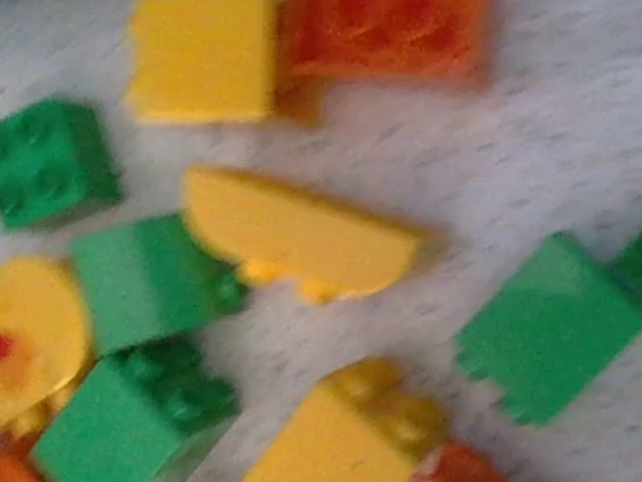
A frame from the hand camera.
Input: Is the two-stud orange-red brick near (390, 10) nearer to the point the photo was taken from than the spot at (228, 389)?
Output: Yes.
